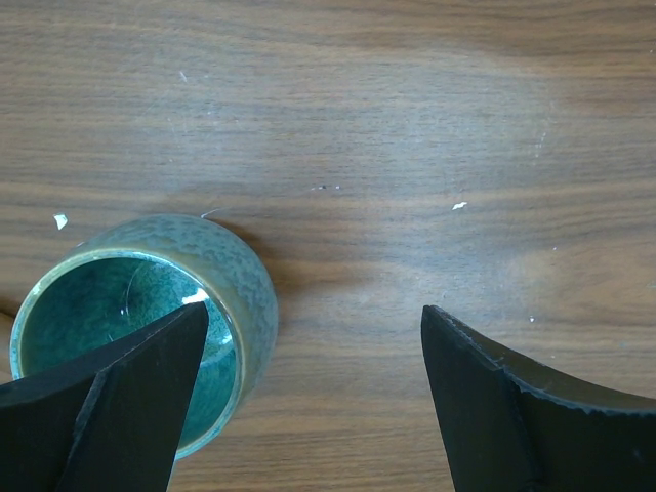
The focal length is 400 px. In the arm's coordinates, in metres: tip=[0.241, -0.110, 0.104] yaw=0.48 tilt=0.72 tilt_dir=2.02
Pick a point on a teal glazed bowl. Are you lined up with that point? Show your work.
Teal glazed bowl: at (137, 255)
Where the gripper would land, going straight down: (314, 270)
Offset right in the image ≈ -0.065 m
Offset up in the image ≈ 0.021 m
Image right, in the arm's axes = (cos(yaw), sin(yaw)) = (cos(0.48), sin(0.48)) = (0.887, 0.462)
Image up, in the arm's axes = (-sin(yaw), cos(yaw)) = (-0.462, 0.887)
Move = offset right · image right + offset up · image up = -0.065 · (0.887, 0.462) + 0.021 · (-0.462, 0.887) = (-0.067, -0.011) m
Target = tip + move = (0.241, -0.110) + (-0.067, -0.011) = (0.174, -0.121) m
Distance to move = √((-0.067)² + (-0.011)²) = 0.068 m
Lined up (within 0.02 m)? 0.068 ≥ 0.02, so no
